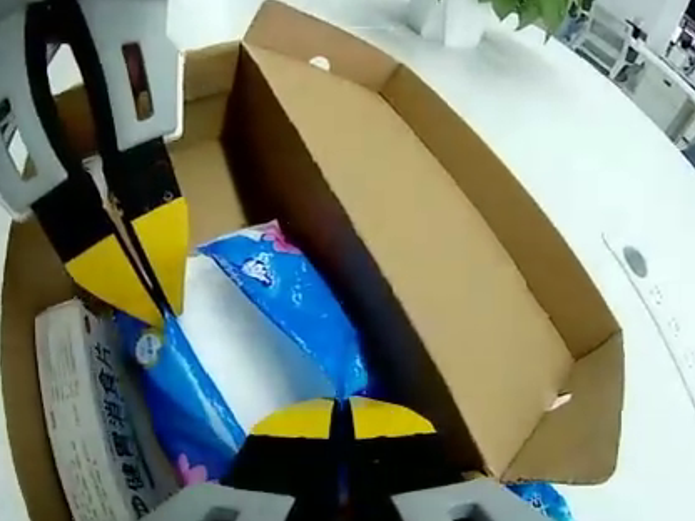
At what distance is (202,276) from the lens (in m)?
0.151

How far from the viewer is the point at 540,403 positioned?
136 mm

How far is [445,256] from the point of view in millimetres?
165

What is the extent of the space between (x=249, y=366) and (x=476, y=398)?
0.283ft

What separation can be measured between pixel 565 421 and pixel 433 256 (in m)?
0.097

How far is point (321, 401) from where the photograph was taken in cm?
10.5

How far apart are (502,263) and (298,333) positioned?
0.149 meters

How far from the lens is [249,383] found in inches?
5.05

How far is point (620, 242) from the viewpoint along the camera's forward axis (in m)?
0.292

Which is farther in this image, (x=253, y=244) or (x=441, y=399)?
(x=253, y=244)

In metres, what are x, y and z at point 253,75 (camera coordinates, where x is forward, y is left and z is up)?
(0.202, 0.062, 0.120)

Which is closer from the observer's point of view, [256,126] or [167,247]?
[167,247]

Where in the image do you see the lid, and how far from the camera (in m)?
(475, 284), 0.167 m

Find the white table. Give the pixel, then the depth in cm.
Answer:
(608,167), 37.0 cm

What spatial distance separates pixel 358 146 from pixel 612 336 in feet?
0.665

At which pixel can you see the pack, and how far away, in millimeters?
[249, 334], 139 millimeters

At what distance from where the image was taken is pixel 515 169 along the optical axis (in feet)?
1.050

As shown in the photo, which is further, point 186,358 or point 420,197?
point 420,197

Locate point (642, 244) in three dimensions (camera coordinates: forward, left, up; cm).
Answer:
(29.8, -33.7, 1.3)

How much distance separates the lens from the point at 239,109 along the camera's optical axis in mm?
237
